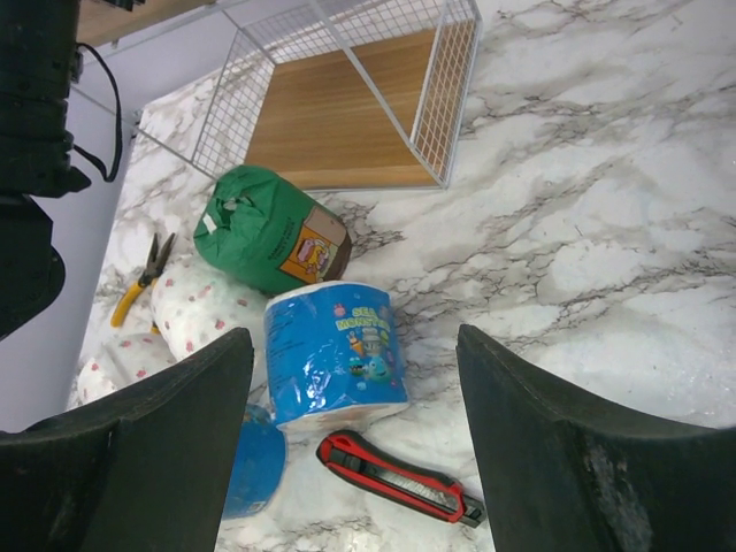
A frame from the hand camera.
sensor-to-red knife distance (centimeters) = 36.7
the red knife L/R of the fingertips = right
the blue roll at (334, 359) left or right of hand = left
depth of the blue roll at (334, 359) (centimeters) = 33.6
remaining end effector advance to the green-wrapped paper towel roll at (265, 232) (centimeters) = 19.9
